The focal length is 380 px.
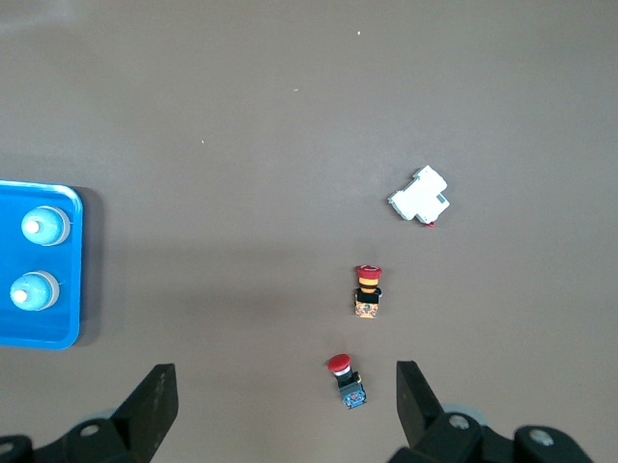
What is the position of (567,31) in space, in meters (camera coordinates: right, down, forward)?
(0.383, -0.302, 0.555)

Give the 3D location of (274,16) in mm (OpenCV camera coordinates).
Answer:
(-56, -332, 569)

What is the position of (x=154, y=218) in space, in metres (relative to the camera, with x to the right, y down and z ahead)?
(-0.254, -0.023, 0.601)

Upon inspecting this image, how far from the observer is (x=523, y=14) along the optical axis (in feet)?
1.823

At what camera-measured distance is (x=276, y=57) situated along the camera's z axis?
574mm

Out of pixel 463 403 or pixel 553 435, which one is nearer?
pixel 553 435

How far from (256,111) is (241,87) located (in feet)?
0.143

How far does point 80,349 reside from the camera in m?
0.623

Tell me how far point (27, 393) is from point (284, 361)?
0.445m

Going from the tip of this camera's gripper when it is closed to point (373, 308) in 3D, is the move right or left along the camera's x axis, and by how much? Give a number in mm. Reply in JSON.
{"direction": "right", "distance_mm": 106}

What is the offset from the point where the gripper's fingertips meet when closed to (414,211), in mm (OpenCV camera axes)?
(164, -91, 389)

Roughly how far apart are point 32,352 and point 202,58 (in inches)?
22.24

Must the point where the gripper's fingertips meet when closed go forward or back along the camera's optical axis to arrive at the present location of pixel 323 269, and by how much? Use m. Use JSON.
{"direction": "forward", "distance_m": 0.433}

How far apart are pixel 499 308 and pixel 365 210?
0.265 m

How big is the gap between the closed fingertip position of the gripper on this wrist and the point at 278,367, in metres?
0.479

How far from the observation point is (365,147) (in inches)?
22.86

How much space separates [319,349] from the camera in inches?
23.91

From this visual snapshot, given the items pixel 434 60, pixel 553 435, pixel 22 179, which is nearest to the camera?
pixel 553 435

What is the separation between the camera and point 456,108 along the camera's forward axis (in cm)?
57.0

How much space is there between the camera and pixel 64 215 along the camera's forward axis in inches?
23.40

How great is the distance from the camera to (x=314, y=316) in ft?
1.980

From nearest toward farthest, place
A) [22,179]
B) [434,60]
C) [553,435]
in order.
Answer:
[553,435] → [434,60] → [22,179]

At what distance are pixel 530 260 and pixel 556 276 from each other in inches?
1.91

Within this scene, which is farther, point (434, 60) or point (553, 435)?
point (434, 60)

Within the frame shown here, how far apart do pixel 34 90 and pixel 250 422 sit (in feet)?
2.116

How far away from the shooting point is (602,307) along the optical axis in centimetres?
58.5

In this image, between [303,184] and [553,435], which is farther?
[303,184]
